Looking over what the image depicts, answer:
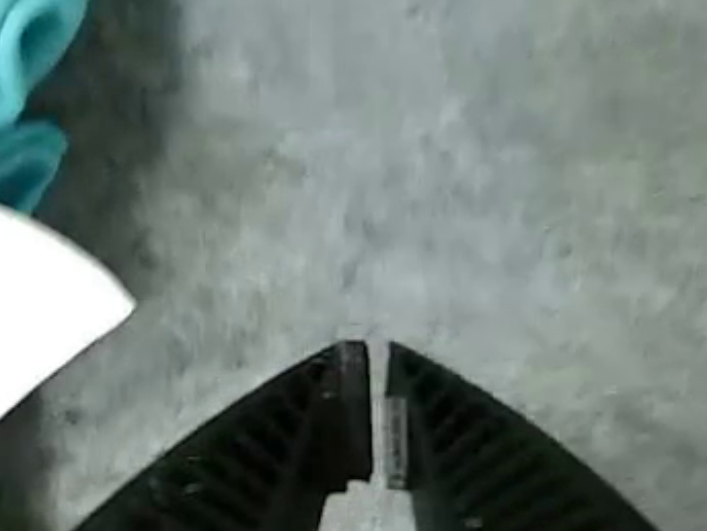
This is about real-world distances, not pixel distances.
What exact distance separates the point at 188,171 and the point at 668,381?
0.111 metres

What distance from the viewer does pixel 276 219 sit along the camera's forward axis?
0.648 feet

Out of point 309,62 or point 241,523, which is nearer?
point 241,523

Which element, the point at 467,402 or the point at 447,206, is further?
the point at 447,206

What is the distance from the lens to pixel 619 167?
19.2 centimetres

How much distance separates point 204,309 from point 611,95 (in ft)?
0.317

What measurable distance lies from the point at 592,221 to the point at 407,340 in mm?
47

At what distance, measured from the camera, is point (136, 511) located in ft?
0.324

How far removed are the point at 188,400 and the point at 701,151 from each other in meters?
0.121

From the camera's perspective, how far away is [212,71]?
0.632 ft

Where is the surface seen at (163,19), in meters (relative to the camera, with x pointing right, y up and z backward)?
(-0.039, 0.050, -0.191)

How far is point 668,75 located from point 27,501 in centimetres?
16.4

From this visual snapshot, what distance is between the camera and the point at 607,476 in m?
0.203

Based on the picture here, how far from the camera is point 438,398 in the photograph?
118 millimetres

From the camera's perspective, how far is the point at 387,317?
0.199 meters

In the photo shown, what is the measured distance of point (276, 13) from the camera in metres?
0.190

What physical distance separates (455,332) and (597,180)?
4.4 centimetres

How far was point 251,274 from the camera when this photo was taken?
199 millimetres

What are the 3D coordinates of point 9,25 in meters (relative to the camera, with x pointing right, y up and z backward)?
(-0.061, 0.043, -0.169)

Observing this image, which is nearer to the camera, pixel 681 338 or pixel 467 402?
pixel 467 402

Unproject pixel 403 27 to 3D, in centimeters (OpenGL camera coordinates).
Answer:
(1.0, 4.9, -18.9)
